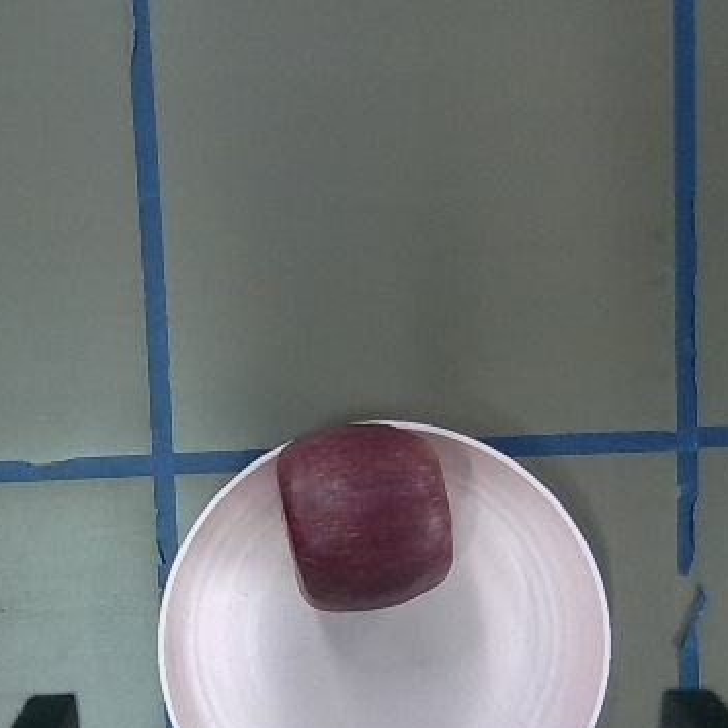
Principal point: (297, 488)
With axes x right, y down, z forward, give the vector in inches that goes from the camera to the apple.
Answer:
[1.0, 0.2, 14.4]
